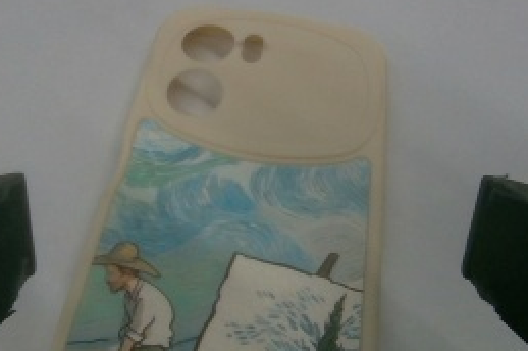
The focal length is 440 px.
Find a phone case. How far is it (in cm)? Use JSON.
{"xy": [223, 305], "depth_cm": 11.3}
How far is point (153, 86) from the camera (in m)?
0.147
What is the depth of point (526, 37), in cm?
17.1
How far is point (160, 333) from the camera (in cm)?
10.9
